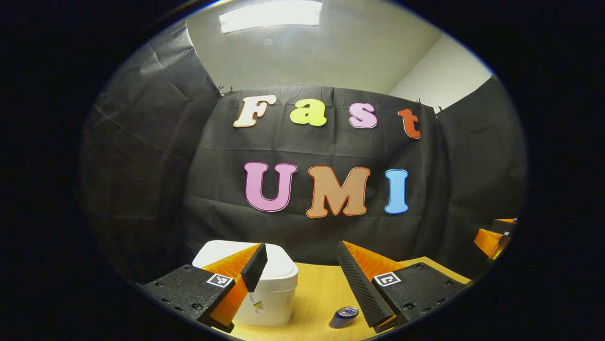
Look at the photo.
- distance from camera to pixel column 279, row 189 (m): 0.741
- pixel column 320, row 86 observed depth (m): 0.934
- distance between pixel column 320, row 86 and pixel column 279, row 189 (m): 0.869
